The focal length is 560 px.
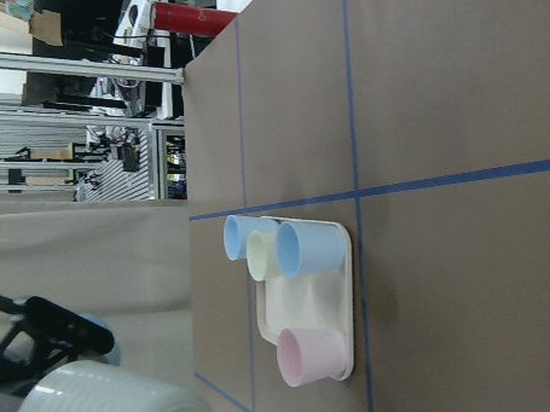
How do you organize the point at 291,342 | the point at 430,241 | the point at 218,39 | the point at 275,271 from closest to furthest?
the point at 430,241 < the point at 291,342 < the point at 275,271 < the point at 218,39

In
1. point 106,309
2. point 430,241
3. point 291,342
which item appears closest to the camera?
point 430,241

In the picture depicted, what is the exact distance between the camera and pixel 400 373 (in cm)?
67.9

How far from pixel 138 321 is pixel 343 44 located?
4.773ft

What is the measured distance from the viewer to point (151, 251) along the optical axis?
1979 millimetres

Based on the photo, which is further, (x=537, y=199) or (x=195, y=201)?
(x=195, y=201)

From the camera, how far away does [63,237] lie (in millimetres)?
1856

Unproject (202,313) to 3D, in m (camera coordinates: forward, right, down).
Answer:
(1.377, -0.178, 0.263)

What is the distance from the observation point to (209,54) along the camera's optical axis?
1295 millimetres

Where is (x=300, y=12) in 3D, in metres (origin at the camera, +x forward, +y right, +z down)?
(0.886, 0.041, -0.311)

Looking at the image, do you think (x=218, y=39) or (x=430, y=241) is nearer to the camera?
(x=430, y=241)

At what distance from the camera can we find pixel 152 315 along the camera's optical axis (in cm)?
197.7

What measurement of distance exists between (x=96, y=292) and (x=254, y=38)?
3.905 ft

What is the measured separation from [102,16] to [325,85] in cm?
161.0

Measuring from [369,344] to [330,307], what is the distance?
0.319 feet

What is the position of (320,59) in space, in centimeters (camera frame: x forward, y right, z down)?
(83.1, 6.9, -21.9)

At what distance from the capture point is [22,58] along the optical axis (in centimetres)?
130.1

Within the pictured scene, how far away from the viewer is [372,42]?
71.2 cm

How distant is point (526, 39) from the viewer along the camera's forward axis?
1.642 ft

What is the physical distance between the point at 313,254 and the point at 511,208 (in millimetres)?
273

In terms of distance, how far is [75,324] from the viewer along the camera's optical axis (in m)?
0.472

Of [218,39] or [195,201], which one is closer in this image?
[218,39]

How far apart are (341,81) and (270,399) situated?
589mm
